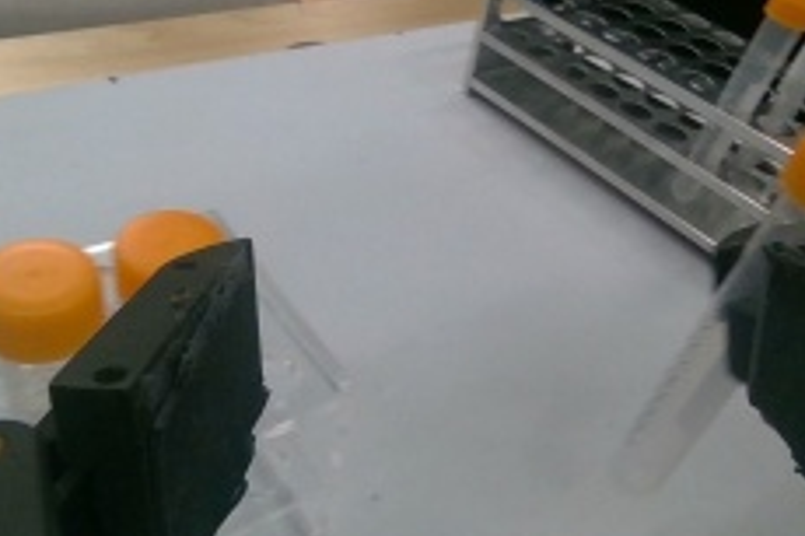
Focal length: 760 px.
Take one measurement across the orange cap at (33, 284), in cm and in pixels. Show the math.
Real size ≈ 2.1 cm
Edge pixels: (27, 244), (46, 358)
Size in pixels = sqrt((46 - 27)^2 + (358 - 244)^2) = 116 px
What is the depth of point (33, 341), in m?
0.125
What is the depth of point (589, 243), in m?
0.381
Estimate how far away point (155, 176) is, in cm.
35.3
